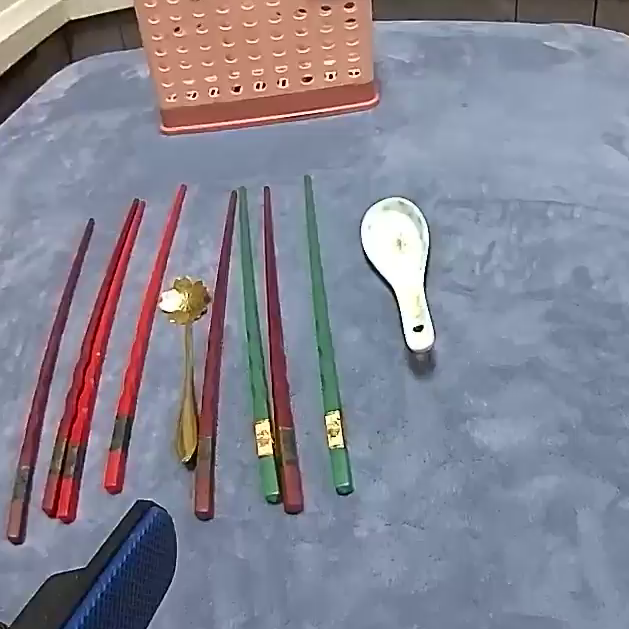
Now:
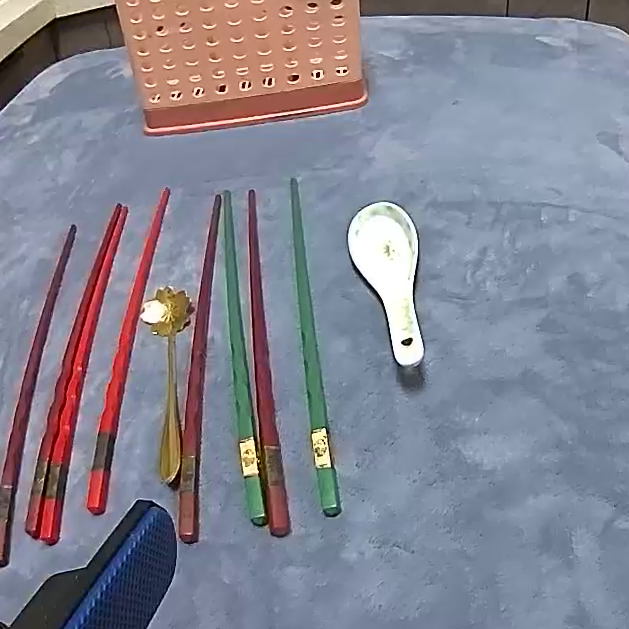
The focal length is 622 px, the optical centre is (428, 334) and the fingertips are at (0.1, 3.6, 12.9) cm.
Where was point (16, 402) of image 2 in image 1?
[34, 387]
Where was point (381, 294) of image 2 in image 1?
[393, 285]
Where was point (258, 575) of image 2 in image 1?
[272, 551]
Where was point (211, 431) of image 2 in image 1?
[227, 414]
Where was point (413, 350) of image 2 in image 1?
[425, 337]
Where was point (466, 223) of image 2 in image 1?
[474, 220]
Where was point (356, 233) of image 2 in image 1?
[369, 227]
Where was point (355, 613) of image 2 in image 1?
[365, 588]
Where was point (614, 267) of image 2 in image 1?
[617, 261]
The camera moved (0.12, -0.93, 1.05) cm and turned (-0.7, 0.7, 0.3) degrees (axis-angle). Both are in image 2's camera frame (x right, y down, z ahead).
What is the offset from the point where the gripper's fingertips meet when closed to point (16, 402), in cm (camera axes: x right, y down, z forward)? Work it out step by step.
Same point in image 1: (34, 387)
Lens distortion: too large to triangulate
Depth by eye ≈ 27.5 cm
Right of the camera ≈ -21.8 cm
Down from the camera ≈ 3.6 cm
From the fingertips = (right, down, depth) - fingertips = (-21.8, 3.6, 27.5) - (0.1, 3.6, 12.9) = (-21.9, 0.0, 14.6) cm
Between the fingers? no
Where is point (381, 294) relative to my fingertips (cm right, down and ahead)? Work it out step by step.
Same point in image 1: (393, 285)
Lens distortion: small
Corrected for the turn = (393, 285) rotated by (0.7, -0.7, -0.3) degrees = (385, 278)
Shift in y = 278 - 294 = -16 px
Pixels from centre = 278 - 334 = -56 px
Depth = (focal length * move down - pixels from centre * move ahead) / shift = (622 * (-0.93) - (-56) * 1.05) / (-16) = (-578.46 - (-58.8)) / (-16) = -519.66 / (-16) = 32.5 cm
Right of the camera = (x - centre x) * depth / focal length = (381 - 428) * 32.5 / 622 = -2.5 cm
Down from the camera = (y - centre y) * depth / focal length = (294 - 334) * 32.5 / 622 = -2.1 cm
From the fingertips = (right, down, depth) - fingertips = (-2.5, -2.1, 32.5) - (0.1, 3.6, 12.9) = (-2.6, -5.7, 19.6) cm
Between the fingers? no
